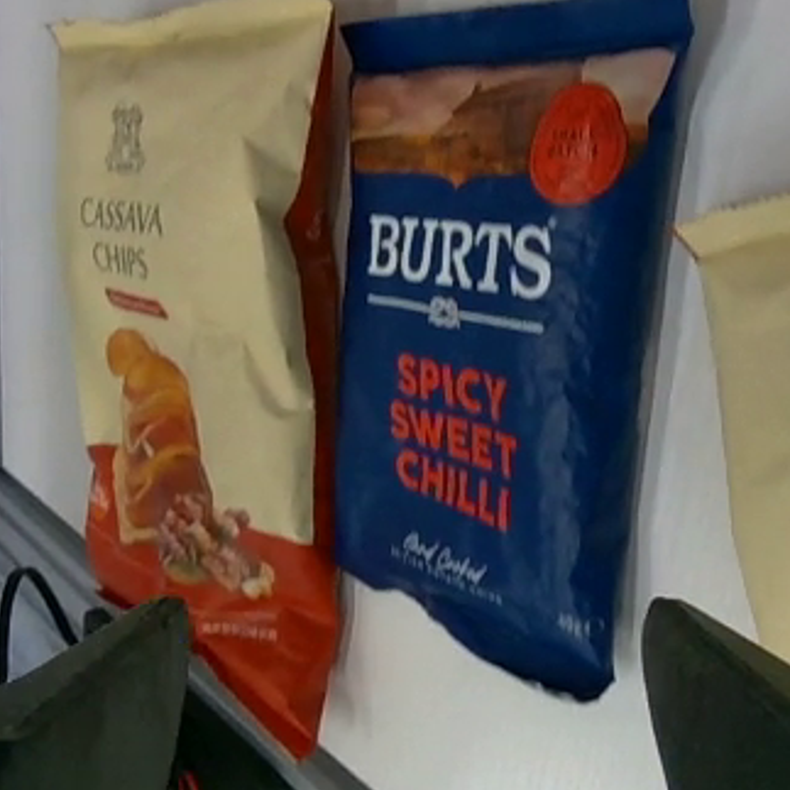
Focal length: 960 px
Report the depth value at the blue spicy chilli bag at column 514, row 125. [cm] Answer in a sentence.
The camera is separated from the blue spicy chilli bag at column 514, row 125 by 25.9 centimetres.
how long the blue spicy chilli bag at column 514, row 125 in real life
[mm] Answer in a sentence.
End to end, the blue spicy chilli bag at column 514, row 125 spans about 194 millimetres.
